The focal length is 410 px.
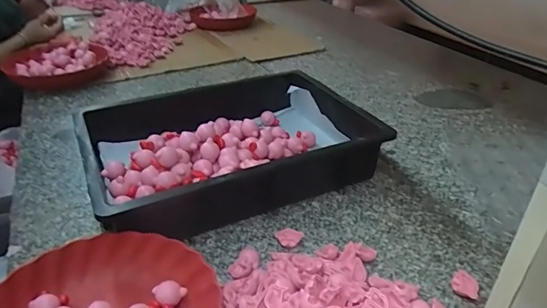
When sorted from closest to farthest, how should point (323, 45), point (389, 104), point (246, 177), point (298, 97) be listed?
1. point (246, 177)
2. point (298, 97)
3. point (389, 104)
4. point (323, 45)

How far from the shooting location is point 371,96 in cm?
95.9

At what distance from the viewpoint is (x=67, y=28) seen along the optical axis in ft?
4.16

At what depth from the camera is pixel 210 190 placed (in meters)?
0.53

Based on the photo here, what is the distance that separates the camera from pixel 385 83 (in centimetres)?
101.3

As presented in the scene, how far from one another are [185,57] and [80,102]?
0.35 meters

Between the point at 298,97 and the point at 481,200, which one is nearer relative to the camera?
the point at 481,200

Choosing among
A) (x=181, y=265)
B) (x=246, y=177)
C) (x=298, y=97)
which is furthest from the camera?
(x=298, y=97)

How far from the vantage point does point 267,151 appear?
660mm

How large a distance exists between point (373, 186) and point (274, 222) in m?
0.18

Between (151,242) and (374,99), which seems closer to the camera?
(151,242)

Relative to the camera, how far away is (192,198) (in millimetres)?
521

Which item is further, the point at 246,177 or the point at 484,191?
the point at 484,191

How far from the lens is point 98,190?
51.6cm

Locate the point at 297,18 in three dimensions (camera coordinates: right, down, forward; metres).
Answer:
(0.091, -0.509, 1.560)

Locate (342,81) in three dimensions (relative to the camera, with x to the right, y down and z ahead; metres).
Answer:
(0.172, -0.179, 1.028)

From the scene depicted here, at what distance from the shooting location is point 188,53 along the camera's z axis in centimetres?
115.5

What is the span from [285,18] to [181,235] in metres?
1.18

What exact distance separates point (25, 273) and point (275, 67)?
801mm

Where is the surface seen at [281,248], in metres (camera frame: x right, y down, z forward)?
(0.010, 0.125, 0.550)

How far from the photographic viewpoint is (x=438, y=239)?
1.863ft

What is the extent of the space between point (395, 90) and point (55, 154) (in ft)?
2.43

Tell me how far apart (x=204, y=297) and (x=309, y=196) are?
0.25 metres
